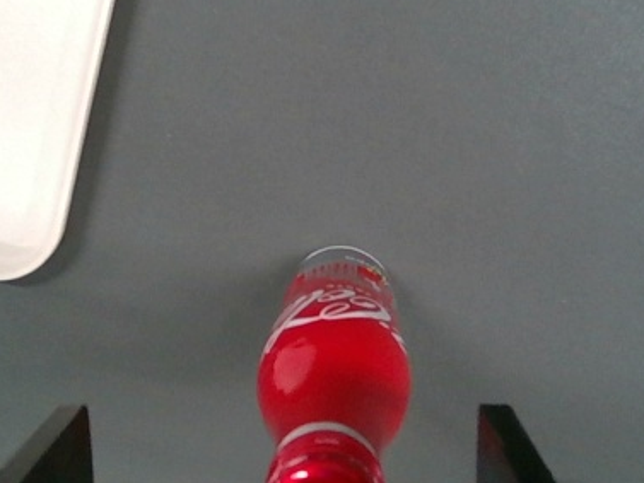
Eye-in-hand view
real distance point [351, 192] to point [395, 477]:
5.9 in
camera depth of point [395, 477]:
13.8 in
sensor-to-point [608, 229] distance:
12.8 in
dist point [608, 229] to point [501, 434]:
9.2 in
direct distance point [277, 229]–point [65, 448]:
8.0 in
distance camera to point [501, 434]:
4.8 in
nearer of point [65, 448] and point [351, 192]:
point [65, 448]
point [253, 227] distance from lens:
12.9 in
